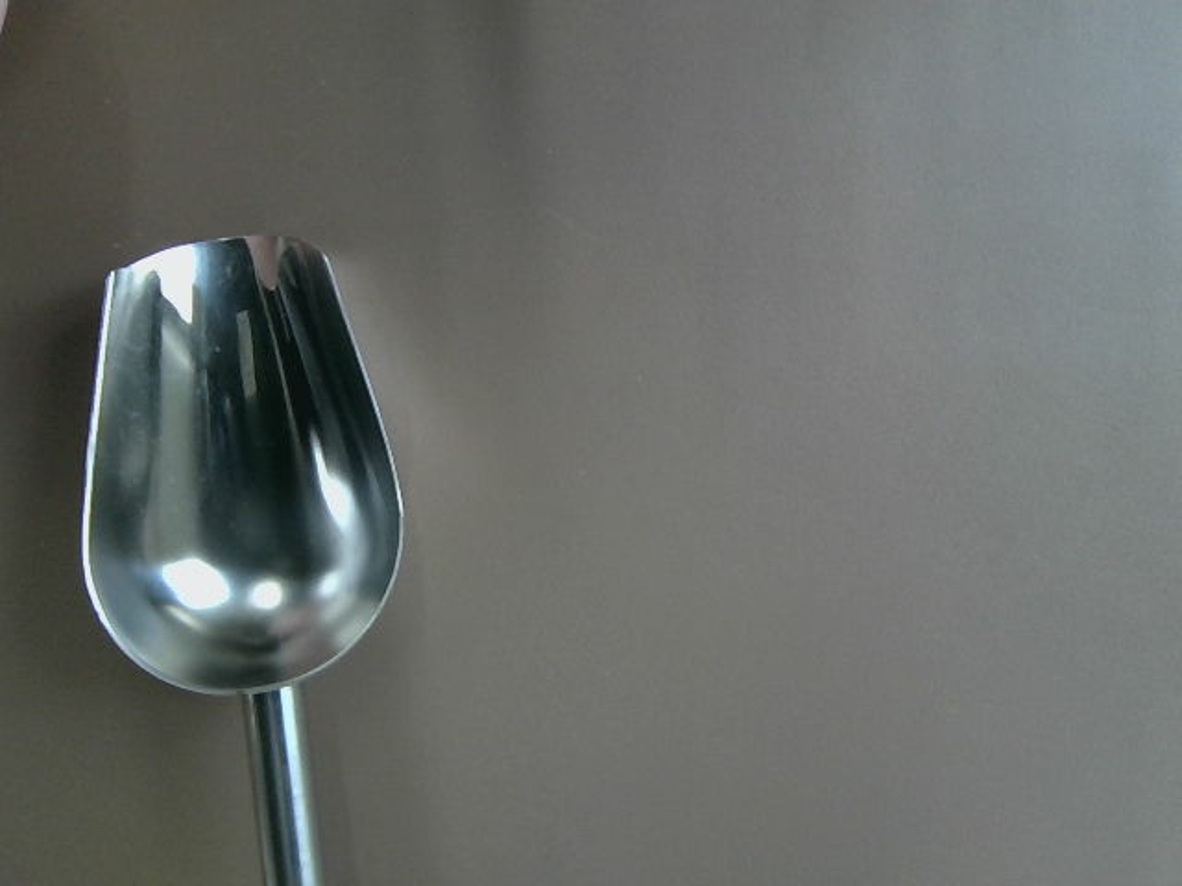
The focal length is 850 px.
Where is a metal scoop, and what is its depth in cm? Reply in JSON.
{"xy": [242, 464], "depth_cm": 27.5}
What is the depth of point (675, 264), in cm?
30.3
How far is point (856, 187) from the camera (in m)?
0.30
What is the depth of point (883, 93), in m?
0.30
